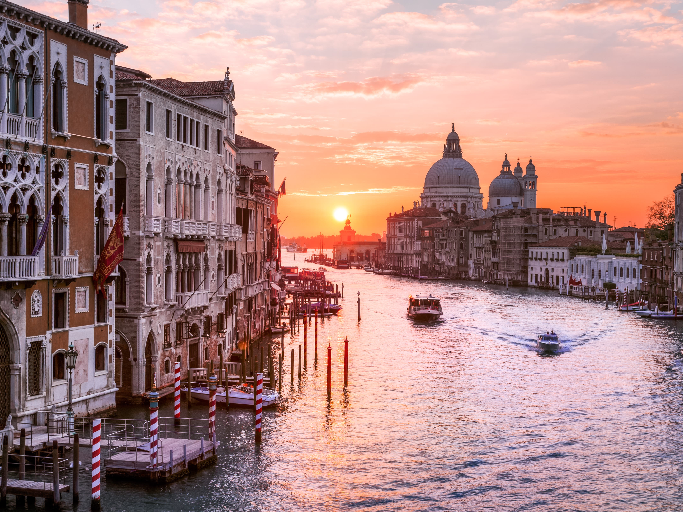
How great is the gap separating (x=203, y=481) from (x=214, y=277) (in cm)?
1488

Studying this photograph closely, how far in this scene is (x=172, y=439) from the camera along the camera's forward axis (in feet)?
68.0

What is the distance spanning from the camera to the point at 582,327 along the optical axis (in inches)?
2311

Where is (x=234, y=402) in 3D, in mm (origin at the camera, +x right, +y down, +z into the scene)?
(-3812, 5213, 28083)

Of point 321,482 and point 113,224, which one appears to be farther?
point 113,224

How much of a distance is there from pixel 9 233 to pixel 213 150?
13.8m

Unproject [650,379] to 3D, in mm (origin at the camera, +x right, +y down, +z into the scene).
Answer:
(14209, 5677, 36802)

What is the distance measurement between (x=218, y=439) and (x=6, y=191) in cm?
930

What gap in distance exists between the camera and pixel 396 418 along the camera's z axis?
2791cm

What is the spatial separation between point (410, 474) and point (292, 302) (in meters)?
45.2

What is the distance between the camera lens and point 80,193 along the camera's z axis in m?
22.8

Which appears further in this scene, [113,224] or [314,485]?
[113,224]

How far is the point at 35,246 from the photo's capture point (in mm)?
20651

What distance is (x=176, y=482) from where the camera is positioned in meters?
19.1

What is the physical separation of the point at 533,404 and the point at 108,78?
64.8 feet

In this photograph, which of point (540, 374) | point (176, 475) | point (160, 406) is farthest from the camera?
point (540, 374)

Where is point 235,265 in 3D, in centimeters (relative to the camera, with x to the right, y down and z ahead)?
(-520, 46, 3862)

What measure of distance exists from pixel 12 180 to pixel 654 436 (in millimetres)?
21167

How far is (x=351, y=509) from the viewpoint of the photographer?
61.4ft

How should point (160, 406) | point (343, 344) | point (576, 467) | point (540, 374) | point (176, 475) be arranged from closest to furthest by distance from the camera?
point (176, 475), point (576, 467), point (160, 406), point (540, 374), point (343, 344)

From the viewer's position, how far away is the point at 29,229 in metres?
21.1

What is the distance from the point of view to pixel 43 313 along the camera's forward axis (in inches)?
836

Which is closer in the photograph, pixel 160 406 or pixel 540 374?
pixel 160 406
